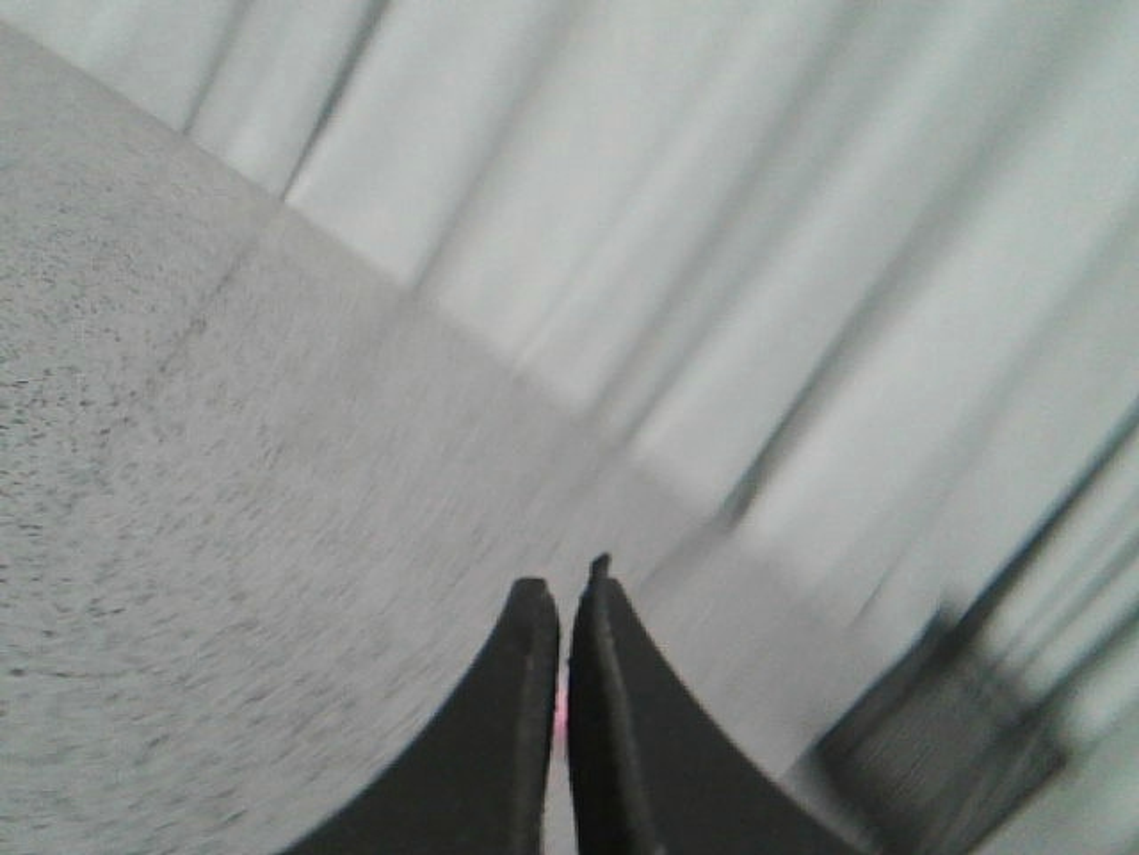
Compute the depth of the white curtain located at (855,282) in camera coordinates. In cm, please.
64.3 cm.
